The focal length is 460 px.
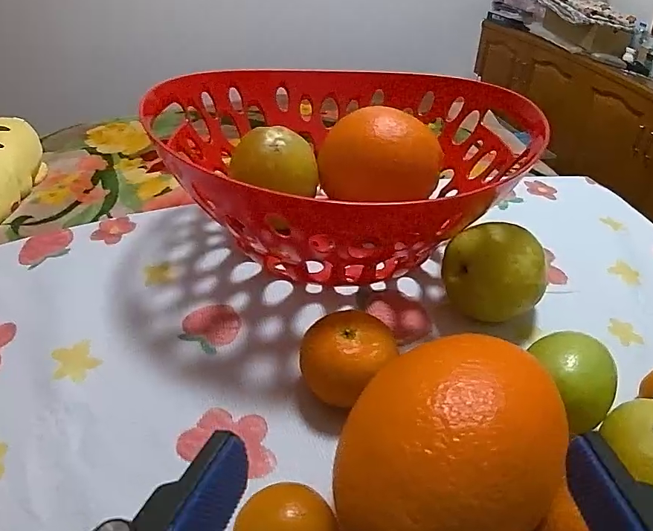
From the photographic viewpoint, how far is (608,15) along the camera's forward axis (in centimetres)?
135.1

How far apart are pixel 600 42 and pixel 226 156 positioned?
172.7 cm

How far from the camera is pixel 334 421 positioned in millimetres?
201

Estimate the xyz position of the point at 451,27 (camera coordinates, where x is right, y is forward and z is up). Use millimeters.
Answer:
(567, 2018, 1211)

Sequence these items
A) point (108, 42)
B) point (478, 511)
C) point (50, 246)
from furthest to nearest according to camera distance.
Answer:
point (108, 42) > point (50, 246) > point (478, 511)

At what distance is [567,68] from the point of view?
1.526 metres

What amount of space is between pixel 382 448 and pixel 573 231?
0.306 m

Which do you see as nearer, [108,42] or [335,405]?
[335,405]

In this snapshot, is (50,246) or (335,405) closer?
(335,405)

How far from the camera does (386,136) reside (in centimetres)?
28.7

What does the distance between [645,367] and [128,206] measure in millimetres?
924

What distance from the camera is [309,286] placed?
277 millimetres

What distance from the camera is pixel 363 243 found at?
209mm

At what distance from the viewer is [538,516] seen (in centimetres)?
12.0

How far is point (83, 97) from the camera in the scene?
1767mm

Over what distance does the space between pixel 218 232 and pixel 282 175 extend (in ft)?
0.224

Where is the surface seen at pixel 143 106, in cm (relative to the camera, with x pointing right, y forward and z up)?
(-10.6, 23.4, 9.0)

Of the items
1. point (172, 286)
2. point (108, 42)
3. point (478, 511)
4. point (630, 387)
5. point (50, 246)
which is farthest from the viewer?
point (108, 42)

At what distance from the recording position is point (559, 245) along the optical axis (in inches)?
12.85

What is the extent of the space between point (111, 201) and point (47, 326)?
2.434 feet

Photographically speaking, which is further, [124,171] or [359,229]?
[124,171]

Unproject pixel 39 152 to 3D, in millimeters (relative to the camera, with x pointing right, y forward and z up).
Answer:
(-698, 917, 281)

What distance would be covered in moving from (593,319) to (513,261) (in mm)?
92
